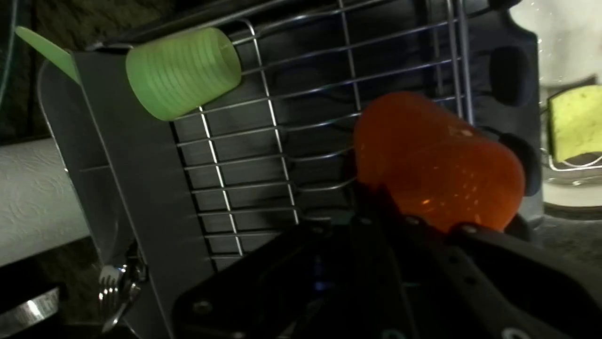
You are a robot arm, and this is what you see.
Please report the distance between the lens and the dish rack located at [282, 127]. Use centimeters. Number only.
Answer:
36.7
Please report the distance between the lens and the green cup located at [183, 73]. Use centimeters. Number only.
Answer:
30.8
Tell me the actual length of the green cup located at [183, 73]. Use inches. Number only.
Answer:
4.0
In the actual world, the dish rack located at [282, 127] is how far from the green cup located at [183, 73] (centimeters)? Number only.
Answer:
11.1
